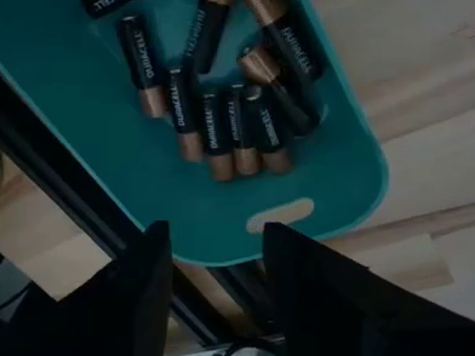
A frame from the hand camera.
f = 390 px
Operator: Looking at this image, is the slim dark battery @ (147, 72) too wide for a gripper whose fingers open to 30 mm?
Robot: no
Operator: I need the slim dark battery at the teal tray @ (52, 47). Do I move it left or right in the picture?
Robot: left
